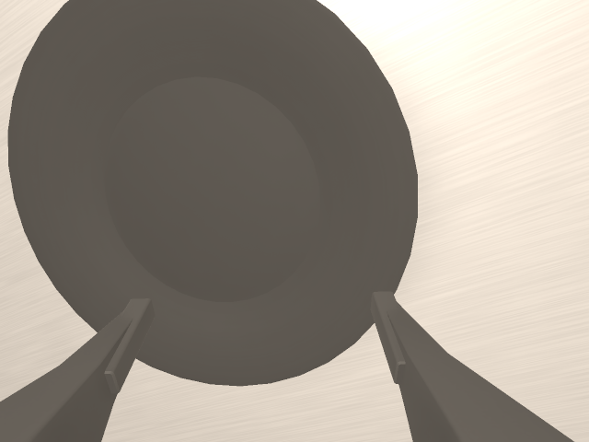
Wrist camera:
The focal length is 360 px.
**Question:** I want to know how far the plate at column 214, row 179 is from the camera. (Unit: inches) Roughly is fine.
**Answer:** 9 in or so.

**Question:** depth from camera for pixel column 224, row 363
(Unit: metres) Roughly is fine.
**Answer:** Looks like 0.25 m.

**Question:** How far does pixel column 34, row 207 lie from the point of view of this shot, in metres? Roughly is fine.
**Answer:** Its depth is about 0.24 m.

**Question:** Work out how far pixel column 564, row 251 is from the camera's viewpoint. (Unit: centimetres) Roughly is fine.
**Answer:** The depth is 20 cm.

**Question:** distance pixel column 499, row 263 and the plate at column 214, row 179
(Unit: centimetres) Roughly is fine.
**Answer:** Around 18 cm.

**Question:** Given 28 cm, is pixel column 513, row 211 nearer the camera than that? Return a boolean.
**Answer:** True

